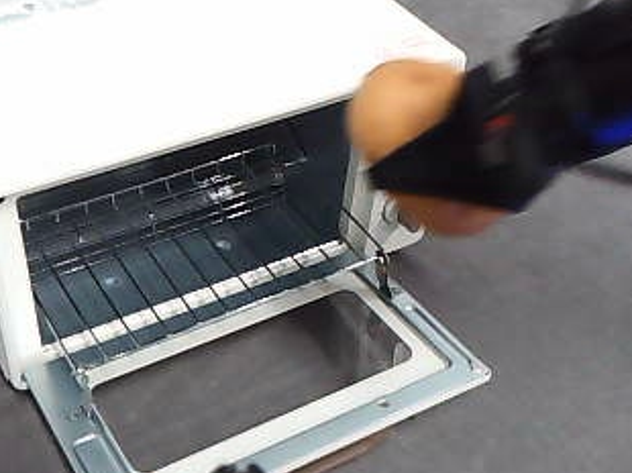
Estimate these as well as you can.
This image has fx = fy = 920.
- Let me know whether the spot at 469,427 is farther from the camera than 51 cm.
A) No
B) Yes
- B
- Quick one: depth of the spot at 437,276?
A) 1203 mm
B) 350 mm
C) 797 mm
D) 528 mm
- C
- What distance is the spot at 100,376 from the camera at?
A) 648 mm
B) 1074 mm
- A
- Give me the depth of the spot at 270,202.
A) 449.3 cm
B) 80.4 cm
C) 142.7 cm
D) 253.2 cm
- B
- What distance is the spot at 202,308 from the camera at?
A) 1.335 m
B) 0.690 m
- B
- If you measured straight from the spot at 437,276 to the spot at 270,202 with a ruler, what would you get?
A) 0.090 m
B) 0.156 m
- B
